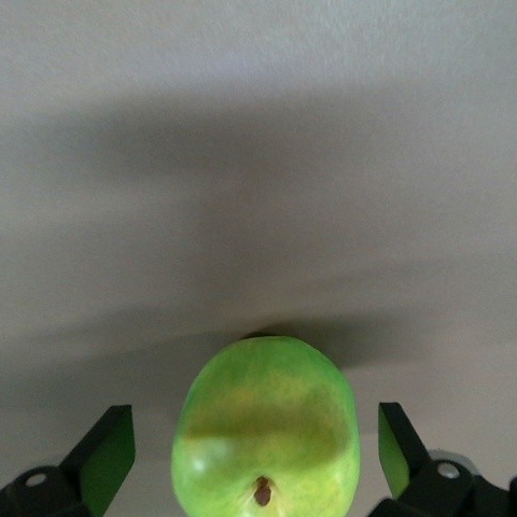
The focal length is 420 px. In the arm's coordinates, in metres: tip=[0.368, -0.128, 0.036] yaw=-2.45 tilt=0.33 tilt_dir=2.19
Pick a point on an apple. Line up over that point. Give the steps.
Apple: pixel (265, 432)
Going straight down, the gripper lands at: (256, 411)
Gap right in the image ≈ 0.005 m
Gap up in the image ≈ 0.003 m
Image right, in the arm's axes = (cos(yaw), sin(yaw)) = (cos(-2.45), sin(-2.45)) = (-0.770, -0.638)
Image up, in the arm's axes = (-sin(yaw), cos(yaw)) = (0.638, -0.770)
Move = gap right × image right + gap up × image up = 0.005 × (-0.770, -0.638) + 0.003 × (0.638, -0.770) = (-0.002, -0.005) m
Target = tip + move = (0.368, -0.128) + (-0.002, -0.005) = (0.366, -0.133) m
Length of the move = √((-0.002)² + (-0.005)²) = 0.005 m
Already lined up (within 0.02 m)? 0.005 < 0.02, so yes
